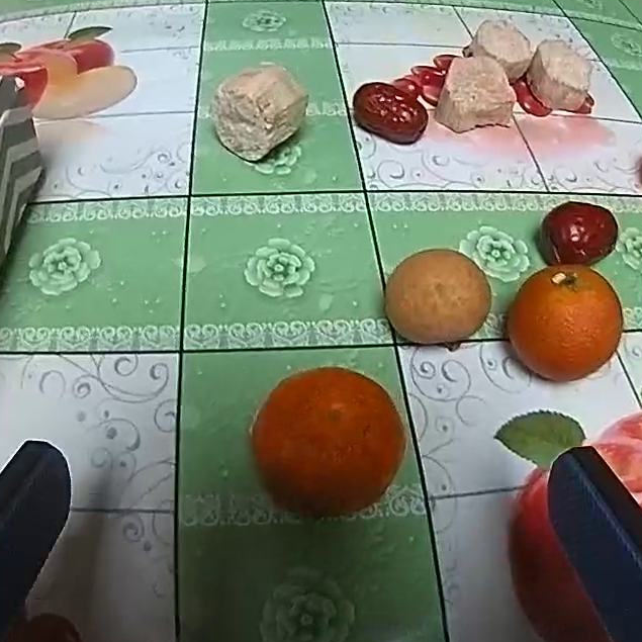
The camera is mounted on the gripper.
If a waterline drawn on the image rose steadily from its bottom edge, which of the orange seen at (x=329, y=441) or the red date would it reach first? the orange
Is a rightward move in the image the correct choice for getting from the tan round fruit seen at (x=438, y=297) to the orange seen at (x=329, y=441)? no
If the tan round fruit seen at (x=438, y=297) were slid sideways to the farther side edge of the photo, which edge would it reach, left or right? left
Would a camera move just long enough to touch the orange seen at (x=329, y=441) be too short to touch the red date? yes
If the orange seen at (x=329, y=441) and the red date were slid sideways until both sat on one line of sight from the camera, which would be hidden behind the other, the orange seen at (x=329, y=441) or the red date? the red date
